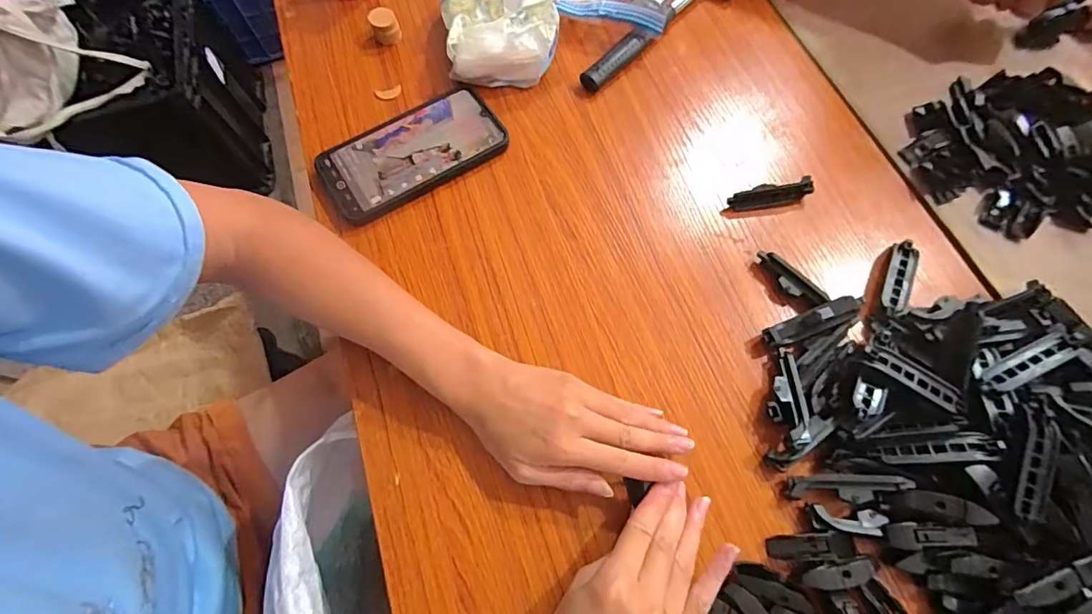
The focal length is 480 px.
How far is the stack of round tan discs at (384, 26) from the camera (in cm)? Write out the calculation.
Edge pixels: (377, 7), (391, 45)
True size parallel to the image plane: about 4.1 cm
Size in the image = sqrt((391 - 377)^2 + (45 - 7)^2) = 40 px
Depth = focal length * true size / size in the image = 480 * 4.1 / 40 = 49.2 cm
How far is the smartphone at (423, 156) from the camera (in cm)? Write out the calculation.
Edge pixels: (326, 196), (493, 112)
True size parallel to the image plane: about 16.9 cm
Size in the image = sqrt((493 - 326)^2 + (196 - 112)^2) = 187 px
Depth = focal length * true size / size in the image = 480 * 16.9 / 187 = 43.4 cm
